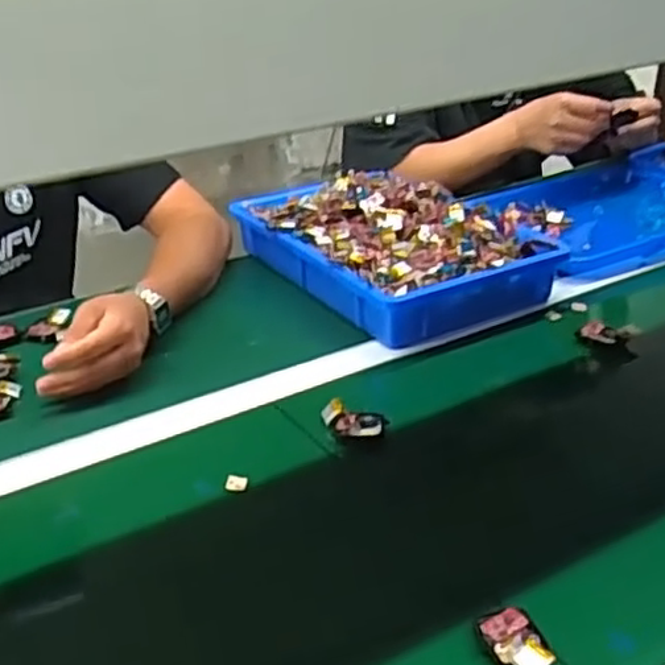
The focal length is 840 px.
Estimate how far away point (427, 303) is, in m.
0.95
